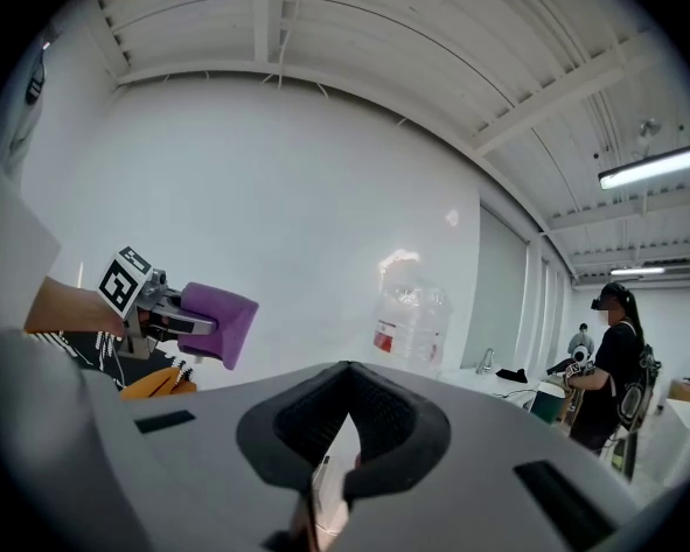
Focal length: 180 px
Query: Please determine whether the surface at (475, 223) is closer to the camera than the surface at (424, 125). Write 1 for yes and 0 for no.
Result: 0
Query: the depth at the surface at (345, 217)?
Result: Depth: 998 millimetres.
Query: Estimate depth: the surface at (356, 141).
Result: The depth is 1048 millimetres.
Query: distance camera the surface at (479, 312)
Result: The camera is 1400 millimetres from the surface at (479, 312).
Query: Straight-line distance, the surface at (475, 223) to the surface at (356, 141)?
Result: ~1195 millimetres
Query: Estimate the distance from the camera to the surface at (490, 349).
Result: 1098 millimetres.
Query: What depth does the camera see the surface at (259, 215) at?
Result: About 891 millimetres from the camera.
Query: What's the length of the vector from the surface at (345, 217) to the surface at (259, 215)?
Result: Roughly 480 millimetres in a straight line.
